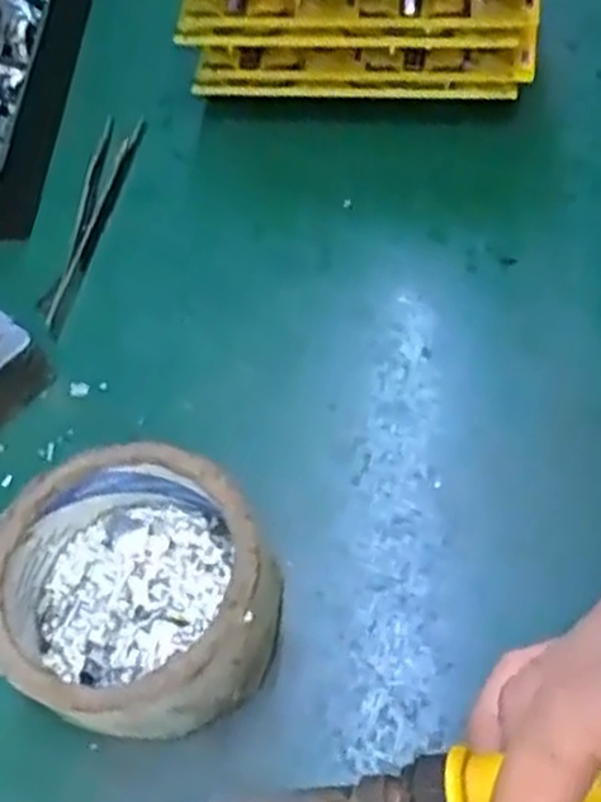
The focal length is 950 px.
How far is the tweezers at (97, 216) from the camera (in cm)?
40.8
